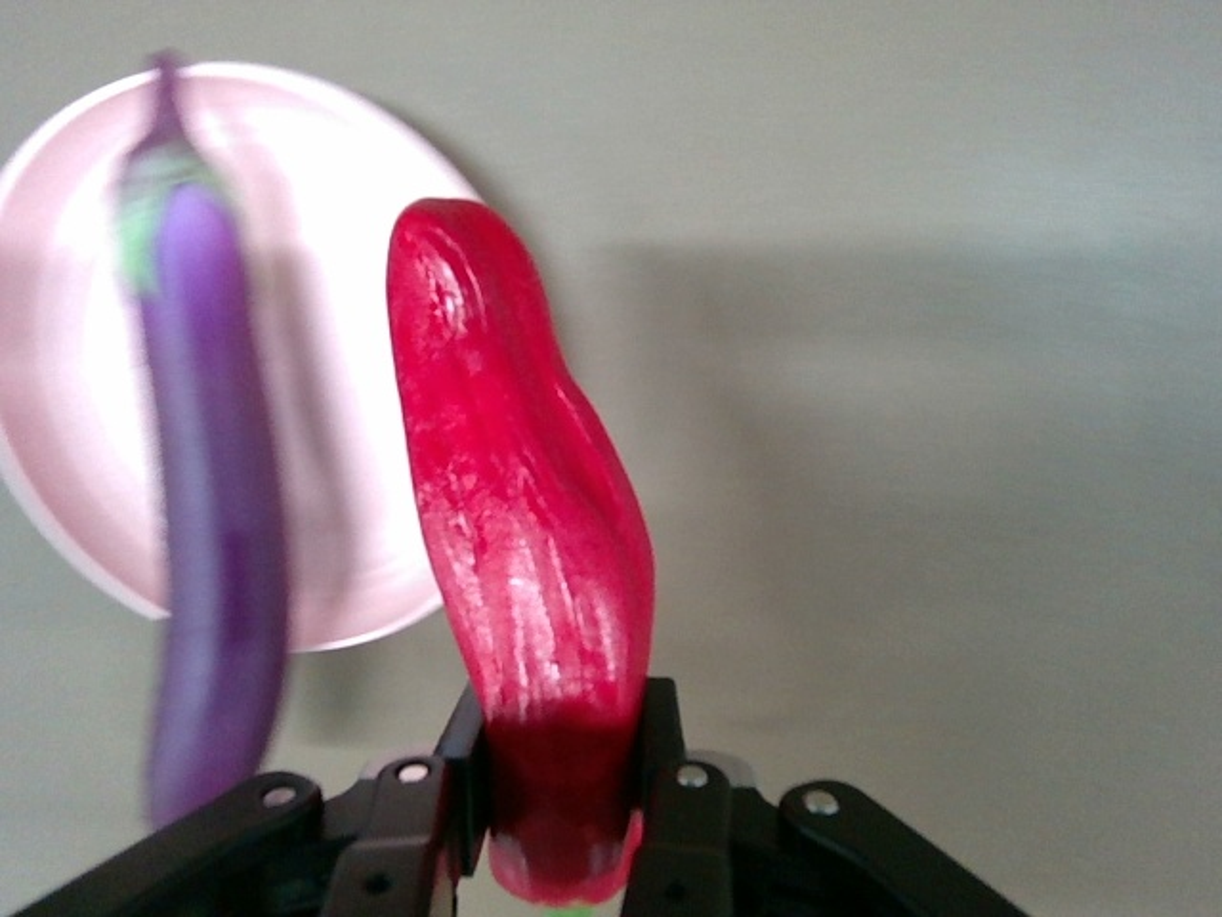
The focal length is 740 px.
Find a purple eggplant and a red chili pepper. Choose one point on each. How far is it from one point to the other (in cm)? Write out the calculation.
Purple eggplant: pixel (180, 239), depth ≈ 21.4 cm
Red chili pepper: pixel (537, 539), depth ≈ 11.4 cm
Offset across the image ≈ 13.9 cm
Depth offset = 21.4 - 11.4 = 10.0 cm
Straight-line distance = √(offset across the image² + depth offset²) = √(13.9² + 10.0²) = 17.1 cm
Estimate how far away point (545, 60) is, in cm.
23.7
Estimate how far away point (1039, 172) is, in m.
0.236
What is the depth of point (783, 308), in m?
0.253
